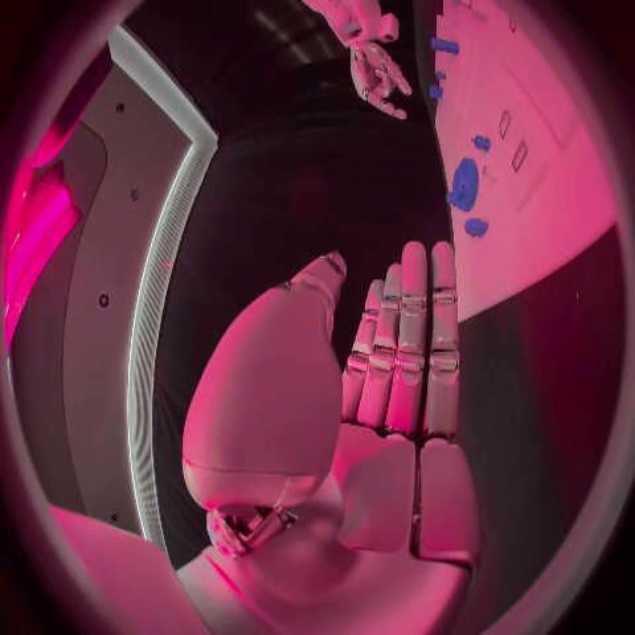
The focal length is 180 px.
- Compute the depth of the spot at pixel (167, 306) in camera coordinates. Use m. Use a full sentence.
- In this image, the depth of the spot at pixel (167, 306) is roughly 1.043 meters.
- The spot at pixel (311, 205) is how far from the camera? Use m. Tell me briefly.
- The depth of the spot at pixel (311, 205) is 0.764 meters.
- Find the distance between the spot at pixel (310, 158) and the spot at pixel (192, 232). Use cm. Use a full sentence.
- Measured point to point, the spot at pixel (310, 158) and the spot at pixel (192, 232) are 93.3 centimeters apart.
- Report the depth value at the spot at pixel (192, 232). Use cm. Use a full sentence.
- From where the picture was taken, the spot at pixel (192, 232) is about 106.3 centimeters away.
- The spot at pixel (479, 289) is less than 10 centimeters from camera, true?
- No
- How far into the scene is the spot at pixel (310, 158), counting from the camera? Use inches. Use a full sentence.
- In camera coordinates, the spot at pixel (310, 158) has a depth of 32.2 inches.
